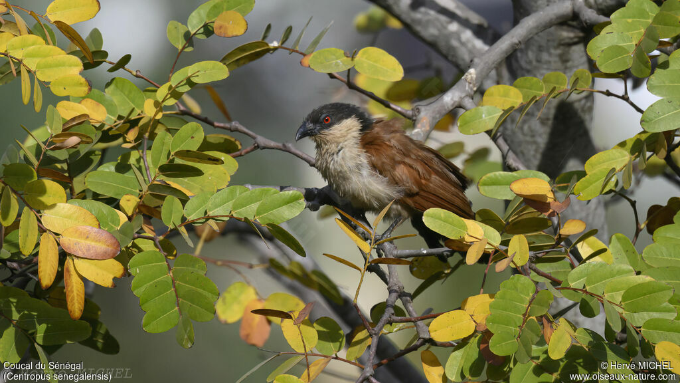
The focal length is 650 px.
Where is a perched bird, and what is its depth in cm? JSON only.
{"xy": [384, 165], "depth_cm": 62.7}
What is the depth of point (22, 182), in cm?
39.2
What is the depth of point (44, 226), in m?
0.389
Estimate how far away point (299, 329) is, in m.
0.411
